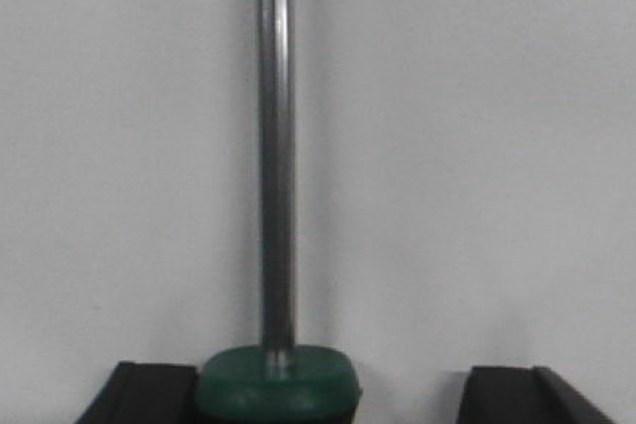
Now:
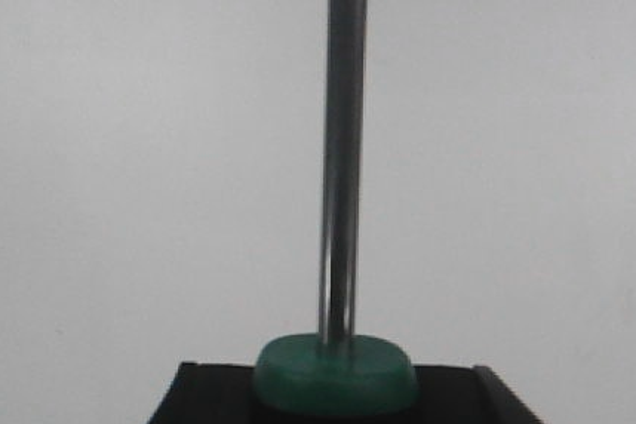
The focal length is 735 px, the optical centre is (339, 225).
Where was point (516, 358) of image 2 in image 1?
[496, 224]
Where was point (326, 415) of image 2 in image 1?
moved
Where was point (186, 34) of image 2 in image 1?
out of view
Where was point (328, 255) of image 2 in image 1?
moved
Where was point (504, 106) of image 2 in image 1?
out of view
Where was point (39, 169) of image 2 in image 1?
out of view
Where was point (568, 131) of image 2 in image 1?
out of view
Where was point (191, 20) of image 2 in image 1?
out of view
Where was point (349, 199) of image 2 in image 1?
moved
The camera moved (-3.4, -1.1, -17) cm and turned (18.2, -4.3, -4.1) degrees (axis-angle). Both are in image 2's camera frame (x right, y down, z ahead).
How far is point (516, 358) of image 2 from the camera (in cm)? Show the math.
Same point in image 1: (496, 224)
Lens distortion: small
With the camera's turn undone = (496, 224) rotated by (-18.2, 4.3, 4.1) degrees = (556, 482)
Shift in y = 482 - 358 = 124 px
Pixels from centre = 482 - 225 = 257 px
Depth = (focal length · move down - pixels from centre · move ahead) / shift = (735 · (-1.1) - 257 · (-17)) / 124 = (-808.5 - (-4369)) / 124 = 3560.5 / 124 = 28.7 cm
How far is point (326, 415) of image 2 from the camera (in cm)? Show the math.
Same point in image 1: it moved, so can't triangulate
Estimated depth ≈ 10.0 cm
